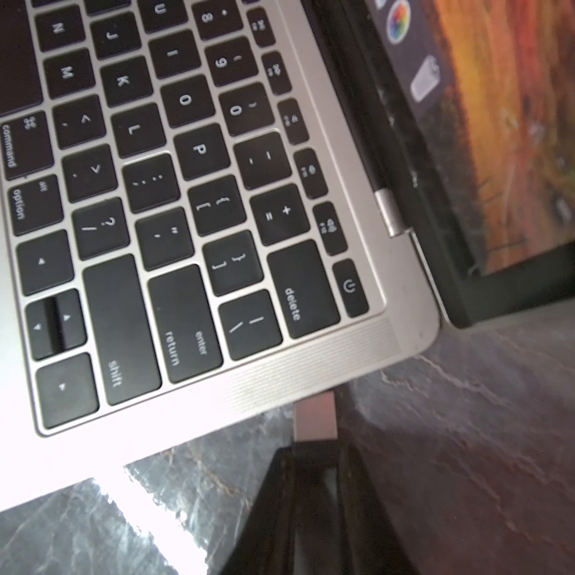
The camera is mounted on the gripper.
How far does the camera sit from the wireless mouse receiver (inches)? Round it. Reply in plain English.
Answer:
From the lens, the wireless mouse receiver is about 4 inches away.
